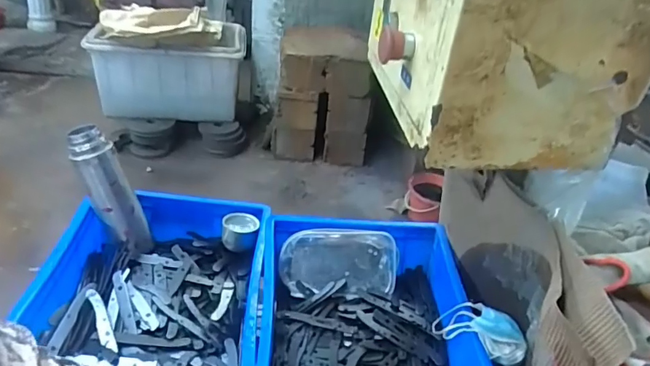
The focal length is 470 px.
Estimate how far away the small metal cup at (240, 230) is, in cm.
83.2
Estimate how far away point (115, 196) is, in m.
0.726
